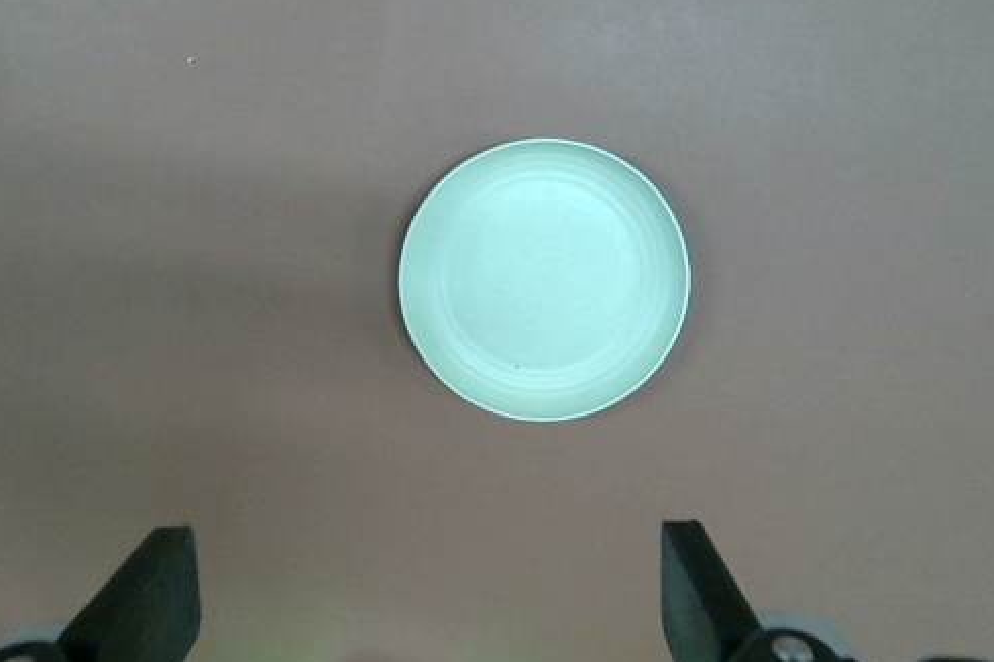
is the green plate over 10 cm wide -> Yes
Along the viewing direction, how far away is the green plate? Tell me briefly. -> The green plate is at a depth of 62.5 cm.
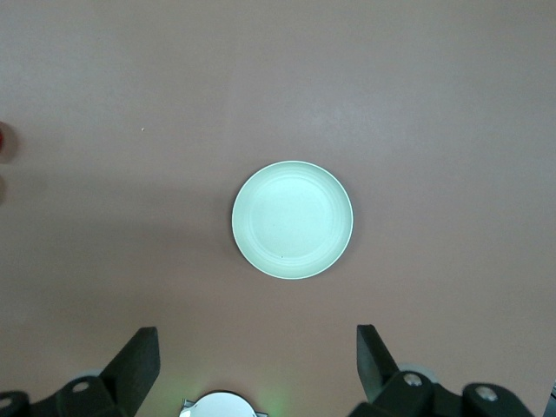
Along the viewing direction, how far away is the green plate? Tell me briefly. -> The green plate is at a depth of 64.0 cm.
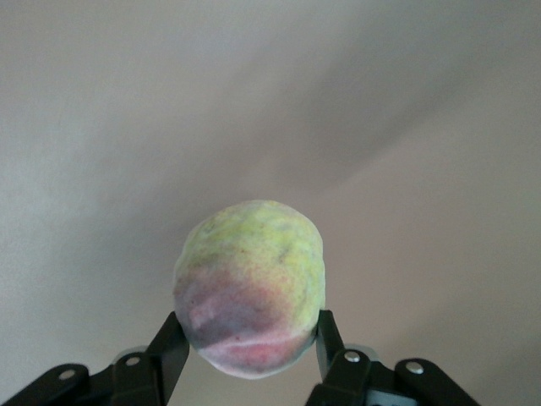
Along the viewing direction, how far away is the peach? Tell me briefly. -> The peach is at a depth of 12.3 cm.
